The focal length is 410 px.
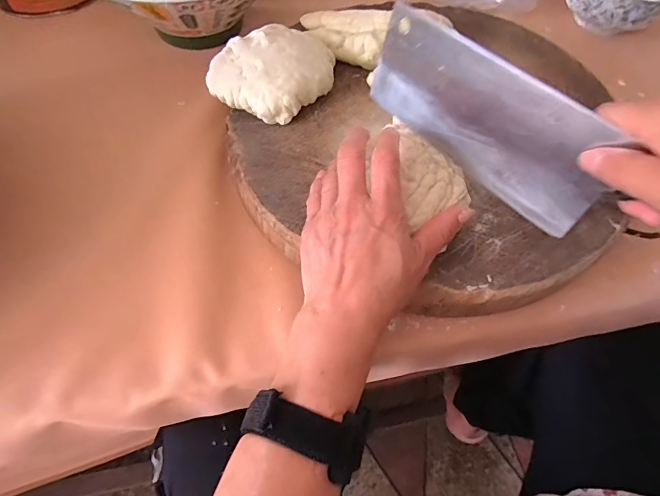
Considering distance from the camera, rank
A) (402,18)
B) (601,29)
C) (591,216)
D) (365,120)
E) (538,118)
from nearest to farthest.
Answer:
(538,118) < (402,18) < (591,216) < (365,120) < (601,29)

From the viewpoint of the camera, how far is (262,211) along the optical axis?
0.317 meters

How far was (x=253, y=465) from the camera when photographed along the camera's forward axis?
0.685ft

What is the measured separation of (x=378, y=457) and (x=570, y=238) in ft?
2.521

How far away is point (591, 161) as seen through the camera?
0.231m

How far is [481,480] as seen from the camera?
886 mm

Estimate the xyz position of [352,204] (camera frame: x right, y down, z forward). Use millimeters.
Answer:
(14, -28, 264)

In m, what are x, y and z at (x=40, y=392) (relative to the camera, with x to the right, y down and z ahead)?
(-0.200, 0.100, 0.284)

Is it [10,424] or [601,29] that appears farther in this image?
[601,29]

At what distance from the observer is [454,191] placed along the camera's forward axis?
11.81 inches

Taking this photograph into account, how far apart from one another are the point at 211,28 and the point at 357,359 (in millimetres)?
389

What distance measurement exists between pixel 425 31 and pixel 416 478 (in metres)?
0.898

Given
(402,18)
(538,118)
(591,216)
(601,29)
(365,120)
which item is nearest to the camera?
(538,118)

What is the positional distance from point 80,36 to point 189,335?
1.343ft

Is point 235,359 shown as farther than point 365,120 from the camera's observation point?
No

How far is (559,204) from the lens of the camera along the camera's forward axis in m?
0.268

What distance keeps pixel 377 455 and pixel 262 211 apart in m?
0.787

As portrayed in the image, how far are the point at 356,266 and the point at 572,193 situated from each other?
0.471 ft

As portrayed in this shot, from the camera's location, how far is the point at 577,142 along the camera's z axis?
0.241 m

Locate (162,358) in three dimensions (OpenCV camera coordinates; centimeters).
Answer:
(-11.9, 7.9, 29.3)

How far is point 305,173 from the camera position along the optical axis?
0.335m

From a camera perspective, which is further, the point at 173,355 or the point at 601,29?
the point at 601,29

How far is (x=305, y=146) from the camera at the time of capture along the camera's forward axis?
13.74 inches
